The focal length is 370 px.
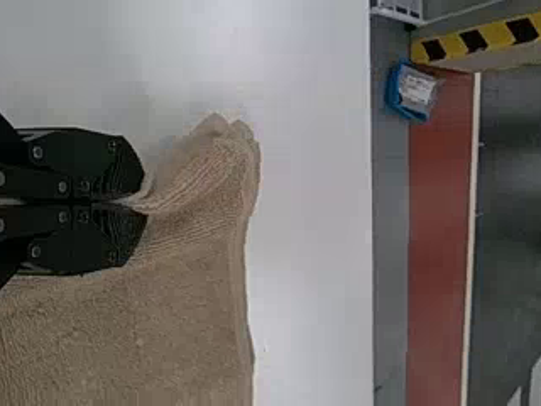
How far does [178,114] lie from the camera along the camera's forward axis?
247mm

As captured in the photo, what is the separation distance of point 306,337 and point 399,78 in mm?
1660

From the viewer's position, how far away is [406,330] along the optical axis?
214.7 centimetres

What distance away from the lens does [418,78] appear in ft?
5.747

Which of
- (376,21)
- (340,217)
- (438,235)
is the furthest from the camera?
(438,235)

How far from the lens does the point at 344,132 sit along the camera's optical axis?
0.352 m

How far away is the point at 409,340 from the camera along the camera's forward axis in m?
2.191

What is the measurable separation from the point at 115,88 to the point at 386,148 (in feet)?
5.765

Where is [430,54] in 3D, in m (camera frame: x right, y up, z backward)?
(0.812, 0.753, -1.846)

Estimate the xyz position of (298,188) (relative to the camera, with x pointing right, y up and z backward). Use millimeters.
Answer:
(25, 13, -324)

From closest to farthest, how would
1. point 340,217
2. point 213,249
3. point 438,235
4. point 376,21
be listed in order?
point 213,249 → point 340,217 → point 376,21 → point 438,235

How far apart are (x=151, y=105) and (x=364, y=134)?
220 millimetres

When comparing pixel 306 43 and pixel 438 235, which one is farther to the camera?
pixel 438 235

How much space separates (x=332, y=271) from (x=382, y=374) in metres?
1.954

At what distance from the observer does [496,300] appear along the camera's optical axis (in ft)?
10.453

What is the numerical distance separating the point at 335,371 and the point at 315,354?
0.044 meters

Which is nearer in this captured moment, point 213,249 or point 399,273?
point 213,249

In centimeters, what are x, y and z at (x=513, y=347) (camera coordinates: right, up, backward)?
(246.4, -147.0, -368.7)

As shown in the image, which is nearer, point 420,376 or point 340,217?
point 340,217

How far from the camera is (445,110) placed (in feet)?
7.293

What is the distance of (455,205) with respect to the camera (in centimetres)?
244.8

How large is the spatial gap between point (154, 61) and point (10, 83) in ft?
0.266

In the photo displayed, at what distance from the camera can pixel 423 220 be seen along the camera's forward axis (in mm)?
2157
